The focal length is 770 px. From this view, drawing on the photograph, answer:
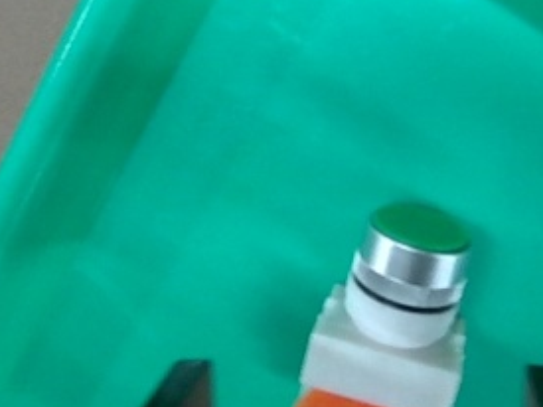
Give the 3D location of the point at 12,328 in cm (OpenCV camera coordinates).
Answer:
(-7.1, 3.5, 23.7)

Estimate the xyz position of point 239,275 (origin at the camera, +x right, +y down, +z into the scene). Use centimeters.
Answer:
(-0.8, 2.0, 22.2)

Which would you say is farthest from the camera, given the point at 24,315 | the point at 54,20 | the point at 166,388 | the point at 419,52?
the point at 24,315

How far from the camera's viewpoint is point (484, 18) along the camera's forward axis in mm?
182

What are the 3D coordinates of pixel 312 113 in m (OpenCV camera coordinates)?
(0.011, -0.024, 0.202)

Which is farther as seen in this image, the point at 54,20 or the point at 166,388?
the point at 54,20

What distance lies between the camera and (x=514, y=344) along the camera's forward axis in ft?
0.681

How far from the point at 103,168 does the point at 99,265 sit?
3.1 cm

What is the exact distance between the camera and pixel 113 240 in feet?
0.748

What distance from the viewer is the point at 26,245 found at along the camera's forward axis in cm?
21.9

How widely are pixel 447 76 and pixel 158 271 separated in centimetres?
9.9

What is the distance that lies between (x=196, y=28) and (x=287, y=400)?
10.9 cm

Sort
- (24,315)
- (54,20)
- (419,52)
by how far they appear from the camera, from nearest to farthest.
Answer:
(419,52) < (54,20) < (24,315)

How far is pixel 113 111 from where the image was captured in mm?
206

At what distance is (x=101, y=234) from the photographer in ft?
0.748

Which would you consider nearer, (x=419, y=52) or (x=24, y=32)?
(x=419, y=52)

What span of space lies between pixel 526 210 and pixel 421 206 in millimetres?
28

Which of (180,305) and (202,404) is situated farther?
(180,305)

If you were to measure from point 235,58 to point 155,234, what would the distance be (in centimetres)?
5.6

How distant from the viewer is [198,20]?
199 mm

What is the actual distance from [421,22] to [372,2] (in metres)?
0.013

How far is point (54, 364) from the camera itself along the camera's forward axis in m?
0.246

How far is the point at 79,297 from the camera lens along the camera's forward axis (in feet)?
0.776
